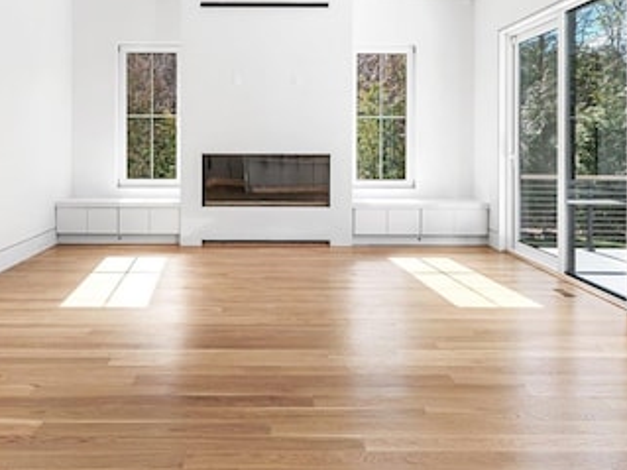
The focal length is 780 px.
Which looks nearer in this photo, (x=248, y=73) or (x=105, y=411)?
(x=105, y=411)

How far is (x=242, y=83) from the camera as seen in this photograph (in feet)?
27.1

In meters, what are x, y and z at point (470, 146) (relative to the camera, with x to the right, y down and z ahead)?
(1.76, -1.00, 8.91)

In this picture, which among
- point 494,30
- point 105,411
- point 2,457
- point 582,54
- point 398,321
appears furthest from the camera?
point 494,30

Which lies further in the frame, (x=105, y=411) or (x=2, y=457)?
(x=105, y=411)

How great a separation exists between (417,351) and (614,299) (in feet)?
6.86

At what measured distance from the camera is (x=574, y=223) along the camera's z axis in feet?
20.7

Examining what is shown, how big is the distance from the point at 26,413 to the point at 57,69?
5954 mm

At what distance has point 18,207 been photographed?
6.90 m

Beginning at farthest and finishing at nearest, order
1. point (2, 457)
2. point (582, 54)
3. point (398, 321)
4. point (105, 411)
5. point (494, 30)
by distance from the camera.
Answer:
point (494, 30)
point (582, 54)
point (398, 321)
point (105, 411)
point (2, 457)

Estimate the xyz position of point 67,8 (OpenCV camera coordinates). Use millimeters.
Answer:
(-2708, -2491, 8430)

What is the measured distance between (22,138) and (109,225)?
1.68m

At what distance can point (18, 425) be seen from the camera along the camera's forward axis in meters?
2.74

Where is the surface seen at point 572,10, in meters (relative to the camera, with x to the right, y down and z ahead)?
(1.99, -1.73, 6.14)

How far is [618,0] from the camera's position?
537 cm

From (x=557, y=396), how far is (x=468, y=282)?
2.94m

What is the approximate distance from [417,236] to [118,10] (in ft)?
13.6

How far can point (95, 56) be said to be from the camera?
340 inches

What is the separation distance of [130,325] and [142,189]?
4.64 metres

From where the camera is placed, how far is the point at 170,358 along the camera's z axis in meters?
3.71

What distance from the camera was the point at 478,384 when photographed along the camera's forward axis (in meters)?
3.36

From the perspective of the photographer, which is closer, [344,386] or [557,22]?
[344,386]

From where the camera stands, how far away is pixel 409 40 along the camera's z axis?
8.78 meters
